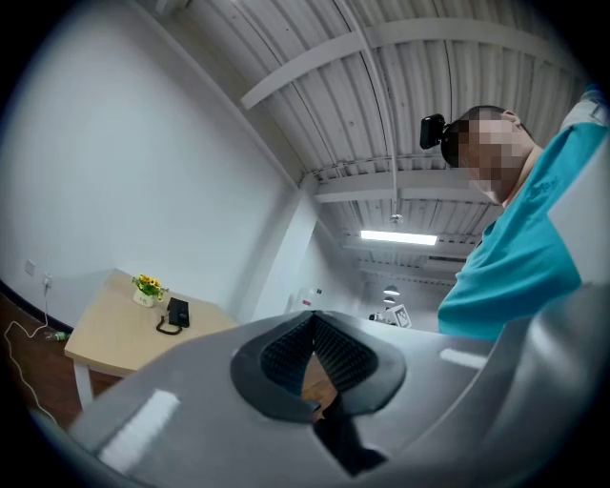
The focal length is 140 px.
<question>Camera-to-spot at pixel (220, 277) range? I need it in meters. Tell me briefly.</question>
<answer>The depth is 1.26 m.</answer>
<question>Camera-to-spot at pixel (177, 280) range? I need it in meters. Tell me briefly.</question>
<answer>The depth is 0.92 m.</answer>
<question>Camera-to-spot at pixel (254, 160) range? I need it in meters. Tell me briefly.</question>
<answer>The depth is 1.42 m.</answer>
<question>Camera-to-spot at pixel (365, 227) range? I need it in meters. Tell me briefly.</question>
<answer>The depth is 2.89 m.</answer>
